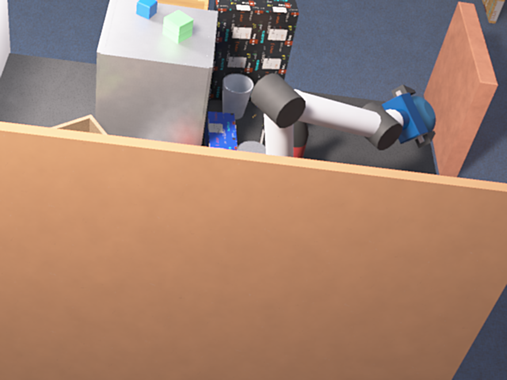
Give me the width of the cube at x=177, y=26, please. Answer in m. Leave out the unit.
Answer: 0.07
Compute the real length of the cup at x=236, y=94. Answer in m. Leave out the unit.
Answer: 0.10
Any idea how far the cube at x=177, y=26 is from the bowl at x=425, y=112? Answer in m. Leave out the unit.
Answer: 0.62
